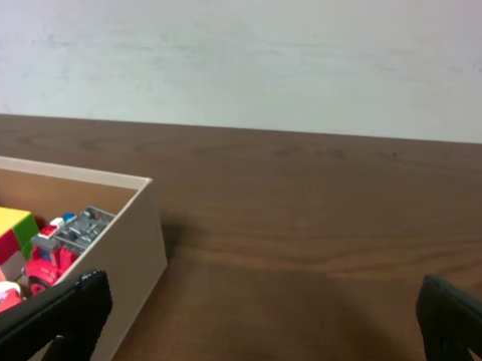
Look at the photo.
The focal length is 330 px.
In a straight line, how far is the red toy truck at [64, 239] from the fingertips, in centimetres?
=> roughly 20.8 centimetres
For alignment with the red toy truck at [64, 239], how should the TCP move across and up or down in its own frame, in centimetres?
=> left 14.7 centimetres, down 7.1 centimetres
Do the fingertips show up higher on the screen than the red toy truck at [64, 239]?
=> no
